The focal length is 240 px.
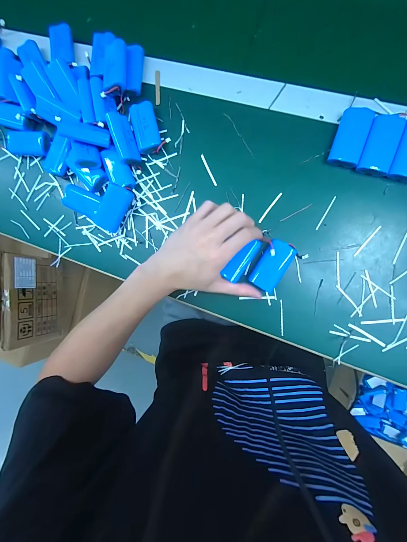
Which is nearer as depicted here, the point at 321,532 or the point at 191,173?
the point at 321,532

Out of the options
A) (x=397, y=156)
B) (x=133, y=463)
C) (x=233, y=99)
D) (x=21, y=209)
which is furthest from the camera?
(x=21, y=209)

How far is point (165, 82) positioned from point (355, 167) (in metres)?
0.30

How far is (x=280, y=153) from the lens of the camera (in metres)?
0.34

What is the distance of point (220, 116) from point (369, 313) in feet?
1.12

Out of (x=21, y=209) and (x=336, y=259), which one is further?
(x=21, y=209)

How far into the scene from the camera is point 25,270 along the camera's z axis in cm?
56.1

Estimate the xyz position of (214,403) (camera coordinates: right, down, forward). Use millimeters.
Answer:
(15, 194, 355)

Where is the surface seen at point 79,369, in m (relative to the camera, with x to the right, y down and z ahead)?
(-0.166, 0.133, 0.325)

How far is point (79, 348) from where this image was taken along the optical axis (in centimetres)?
32.5

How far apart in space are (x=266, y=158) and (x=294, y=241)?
124mm

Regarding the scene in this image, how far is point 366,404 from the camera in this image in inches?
31.58

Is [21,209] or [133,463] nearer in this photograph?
[133,463]

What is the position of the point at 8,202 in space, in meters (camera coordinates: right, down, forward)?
(-0.343, -0.121, 0.426)

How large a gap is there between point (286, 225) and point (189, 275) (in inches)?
6.04

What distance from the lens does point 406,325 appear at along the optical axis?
310 millimetres

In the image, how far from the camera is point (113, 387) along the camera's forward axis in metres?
1.14

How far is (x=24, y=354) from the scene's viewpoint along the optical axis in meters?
0.70

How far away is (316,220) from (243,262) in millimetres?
114

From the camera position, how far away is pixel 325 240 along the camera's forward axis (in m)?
0.33

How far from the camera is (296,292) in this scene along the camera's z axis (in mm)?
336

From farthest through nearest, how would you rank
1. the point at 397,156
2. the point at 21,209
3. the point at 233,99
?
the point at 21,209
the point at 233,99
the point at 397,156

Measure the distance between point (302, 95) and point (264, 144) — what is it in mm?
79
